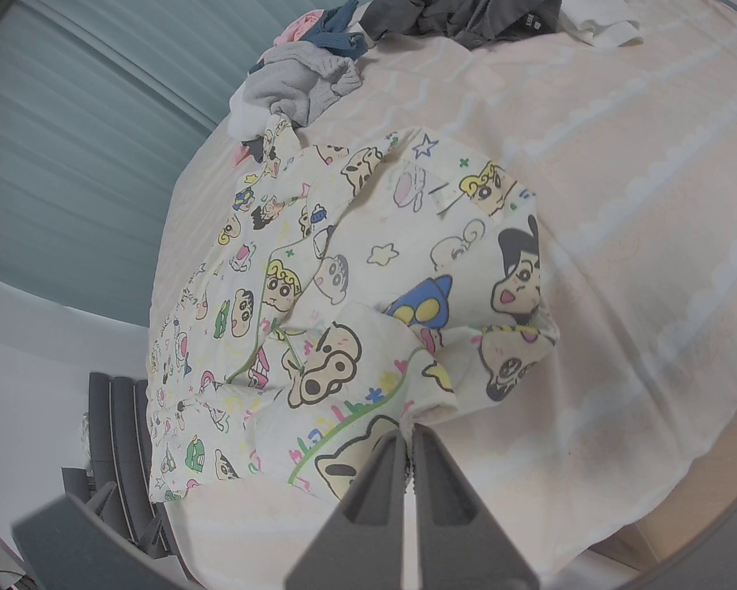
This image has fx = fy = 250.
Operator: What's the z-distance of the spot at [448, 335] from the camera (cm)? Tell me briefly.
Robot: From where the picture was taken, the spot at [448, 335] is about 10.8 centimetres away.
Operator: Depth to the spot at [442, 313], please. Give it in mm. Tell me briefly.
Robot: The distance between the lens and the spot at [442, 313] is 120 millimetres.
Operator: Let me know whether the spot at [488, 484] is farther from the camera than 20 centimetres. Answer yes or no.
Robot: No.
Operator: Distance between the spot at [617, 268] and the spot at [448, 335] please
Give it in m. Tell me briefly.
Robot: Straight-line distance, the spot at [617, 268] to the spot at [448, 335]: 0.105 metres.
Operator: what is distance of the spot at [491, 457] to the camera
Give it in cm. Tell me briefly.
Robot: Looking through the camera, the spot at [491, 457] is about 10.5 centimetres away.
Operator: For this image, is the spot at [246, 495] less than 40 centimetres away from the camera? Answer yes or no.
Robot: Yes.
